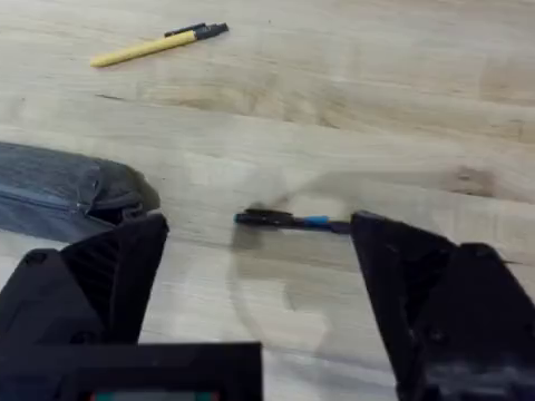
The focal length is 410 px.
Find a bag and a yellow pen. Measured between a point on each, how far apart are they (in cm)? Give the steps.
Bag: at (33, 191), depth ≈ 33.0 cm
Yellow pen: at (182, 37), depth ≈ 40.5 cm
Offset across the image ≈ 18.7 cm
Depth offset = 40.5 - 33.0 = 7.5 cm
Distance = √(offset across the image² + depth offset²) = √(18.7² + 7.5²) = 20.1 cm
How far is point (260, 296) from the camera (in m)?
0.40
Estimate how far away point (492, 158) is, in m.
0.38
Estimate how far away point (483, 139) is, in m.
0.38
